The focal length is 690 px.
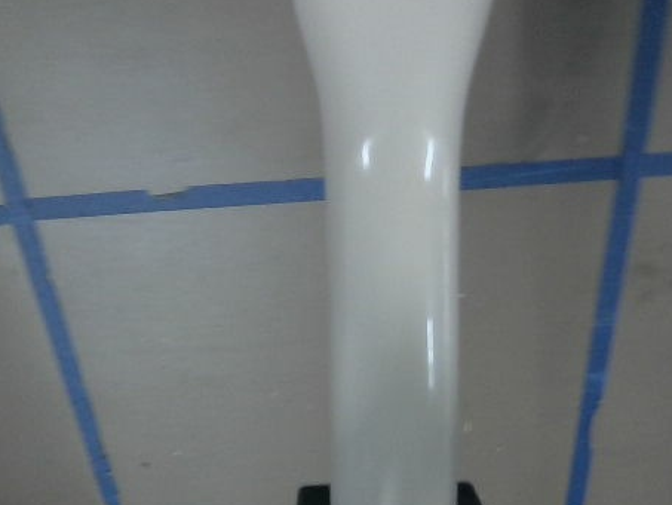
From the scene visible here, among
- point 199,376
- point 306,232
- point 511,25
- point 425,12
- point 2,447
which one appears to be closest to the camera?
point 425,12

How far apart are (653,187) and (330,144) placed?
20.0 cm

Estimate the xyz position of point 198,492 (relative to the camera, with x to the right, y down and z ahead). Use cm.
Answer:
(-7.3, 12.7, 35.9)

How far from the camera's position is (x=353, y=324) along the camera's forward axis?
0.12 meters

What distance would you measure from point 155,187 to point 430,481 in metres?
0.19

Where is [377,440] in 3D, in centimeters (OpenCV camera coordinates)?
(0.7, 3.3, 12.1)

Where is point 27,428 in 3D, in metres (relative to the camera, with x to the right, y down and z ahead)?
(-0.154, 0.088, 0.339)

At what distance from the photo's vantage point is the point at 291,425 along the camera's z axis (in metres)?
0.34

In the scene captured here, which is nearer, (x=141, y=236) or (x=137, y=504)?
(x=141, y=236)

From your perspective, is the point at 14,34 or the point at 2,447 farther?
the point at 2,447

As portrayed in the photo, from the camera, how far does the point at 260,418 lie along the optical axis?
1.097ft

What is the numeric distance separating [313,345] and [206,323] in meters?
0.05

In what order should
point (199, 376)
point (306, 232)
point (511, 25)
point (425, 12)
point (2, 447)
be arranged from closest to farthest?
point (425, 12)
point (511, 25)
point (306, 232)
point (199, 376)
point (2, 447)

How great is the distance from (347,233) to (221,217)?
0.17 metres

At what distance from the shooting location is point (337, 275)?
0.400 feet

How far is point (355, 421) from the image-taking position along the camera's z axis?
0.12 meters

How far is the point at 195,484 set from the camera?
0.36 metres

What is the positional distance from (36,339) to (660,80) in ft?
0.93

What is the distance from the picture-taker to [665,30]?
246 mm

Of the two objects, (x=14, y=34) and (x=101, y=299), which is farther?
(x=101, y=299)

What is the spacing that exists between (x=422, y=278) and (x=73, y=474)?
303mm

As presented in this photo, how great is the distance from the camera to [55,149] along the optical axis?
0.886 feet

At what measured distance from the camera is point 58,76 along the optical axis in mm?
257
